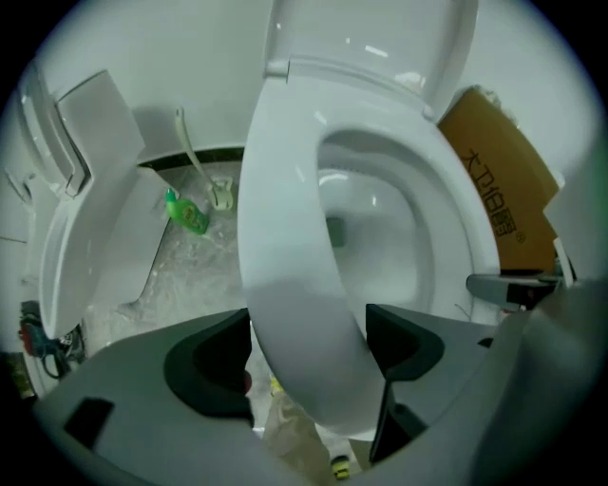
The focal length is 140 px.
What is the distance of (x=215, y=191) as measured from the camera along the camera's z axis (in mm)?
460

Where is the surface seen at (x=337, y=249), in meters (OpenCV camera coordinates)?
(0.088, 0.023, 0.382)

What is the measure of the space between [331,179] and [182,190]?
0.694 metres

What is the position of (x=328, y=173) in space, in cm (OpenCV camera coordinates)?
(5.1, -14.9, 29.7)

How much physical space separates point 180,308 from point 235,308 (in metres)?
0.226

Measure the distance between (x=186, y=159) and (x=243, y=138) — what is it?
34.3 cm

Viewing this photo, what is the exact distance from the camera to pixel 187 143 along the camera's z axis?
0.802ft

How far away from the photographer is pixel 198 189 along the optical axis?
0.555m

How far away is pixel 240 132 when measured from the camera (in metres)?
0.486

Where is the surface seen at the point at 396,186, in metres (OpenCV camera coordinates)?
(0.208, -0.124, 0.284)

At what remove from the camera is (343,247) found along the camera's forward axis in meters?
0.381

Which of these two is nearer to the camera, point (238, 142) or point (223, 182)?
point (223, 182)

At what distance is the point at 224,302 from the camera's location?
17.28 inches

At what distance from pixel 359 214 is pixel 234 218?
1.501 feet

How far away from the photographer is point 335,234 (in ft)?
1.293

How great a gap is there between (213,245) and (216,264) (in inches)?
2.95

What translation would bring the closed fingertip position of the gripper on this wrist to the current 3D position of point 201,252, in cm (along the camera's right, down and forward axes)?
(-40.0, -1.0, 36.7)

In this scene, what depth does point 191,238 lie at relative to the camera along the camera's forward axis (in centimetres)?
48.6

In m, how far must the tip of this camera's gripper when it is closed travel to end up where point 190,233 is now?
0.610

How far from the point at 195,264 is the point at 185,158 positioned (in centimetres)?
54.6

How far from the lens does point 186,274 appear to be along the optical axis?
0.445 m
